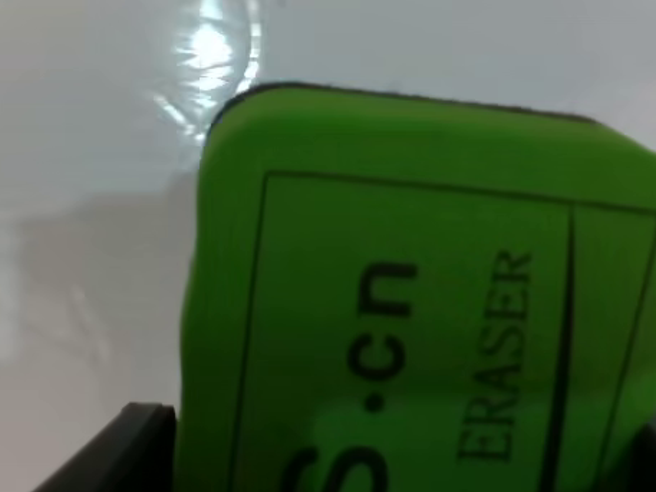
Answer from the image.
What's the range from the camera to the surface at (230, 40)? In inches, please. 10.1in.
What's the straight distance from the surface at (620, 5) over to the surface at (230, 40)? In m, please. 0.126m.
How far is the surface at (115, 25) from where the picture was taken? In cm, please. 25.1cm.
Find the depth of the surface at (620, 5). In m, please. 0.278m.
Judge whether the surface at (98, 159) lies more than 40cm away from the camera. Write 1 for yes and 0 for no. 0
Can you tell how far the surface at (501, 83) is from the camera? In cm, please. 27.3cm.
